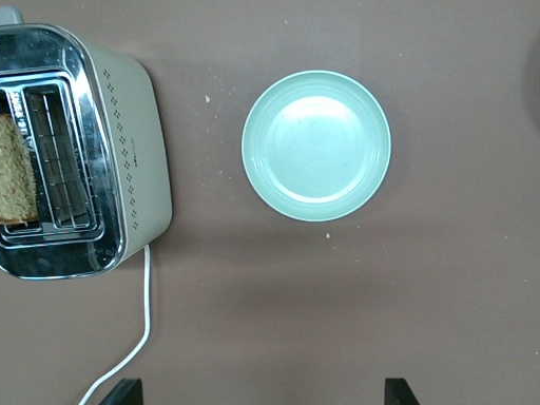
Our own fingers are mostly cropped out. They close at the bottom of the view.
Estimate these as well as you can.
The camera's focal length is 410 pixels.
For the fingers to point right at the toaster, the wrist-cam view says move up.
In the gripper's frame, the mint-green plate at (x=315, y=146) sits relative to its pointing line, up or down, at 15 cm up.
In the left-right direction, the toaster is displaced from the claw by 17 cm left.
For the fingertips to be even with the mint-green plate, the arm must advance 41 cm.
From the hand's current position, the mint-green plate is to the right.
The depth of the toaster is 47 cm.
